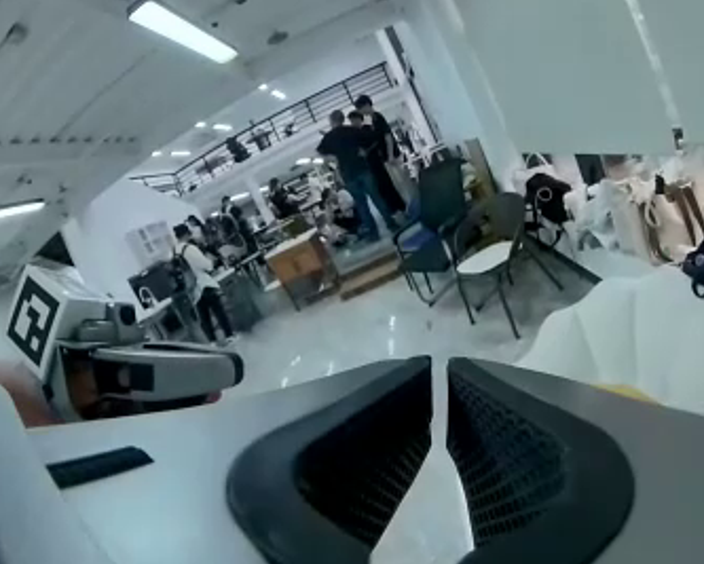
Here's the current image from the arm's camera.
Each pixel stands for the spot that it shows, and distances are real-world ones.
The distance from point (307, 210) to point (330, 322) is 1.9 m.
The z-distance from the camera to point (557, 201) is 1.5 m.
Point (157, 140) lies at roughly 3.6 m from the camera.
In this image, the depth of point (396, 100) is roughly 3.7 m.
